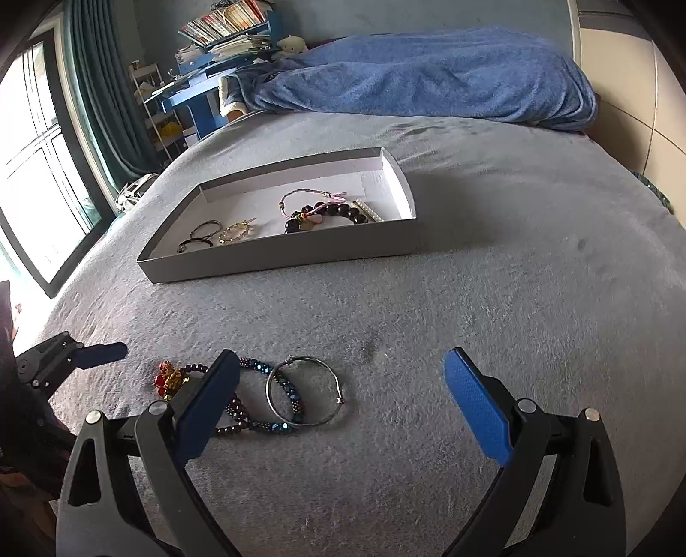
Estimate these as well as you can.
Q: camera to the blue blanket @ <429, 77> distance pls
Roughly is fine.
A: Roughly 61 cm from the viewpoint.
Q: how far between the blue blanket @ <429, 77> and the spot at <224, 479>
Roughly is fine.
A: Best guess: 98 cm.
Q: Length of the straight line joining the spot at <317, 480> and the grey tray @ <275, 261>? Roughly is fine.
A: About 18 cm apart.
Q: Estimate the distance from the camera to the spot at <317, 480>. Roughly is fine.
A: 11 cm, roughly.
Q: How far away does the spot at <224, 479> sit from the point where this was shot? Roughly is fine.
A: Somewhere near 11 cm.
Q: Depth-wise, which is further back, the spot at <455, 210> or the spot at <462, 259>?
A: I'd go with the spot at <455, 210>.
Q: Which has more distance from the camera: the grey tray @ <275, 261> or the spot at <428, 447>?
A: the grey tray @ <275, 261>
